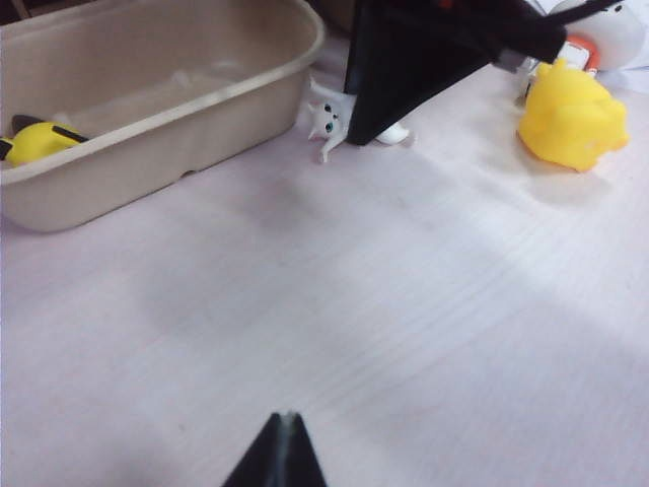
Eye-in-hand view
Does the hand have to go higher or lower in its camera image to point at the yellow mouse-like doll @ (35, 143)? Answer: up
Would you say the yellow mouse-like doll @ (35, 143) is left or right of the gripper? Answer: left
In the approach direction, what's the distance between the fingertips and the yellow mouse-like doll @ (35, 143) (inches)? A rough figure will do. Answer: about 5 in
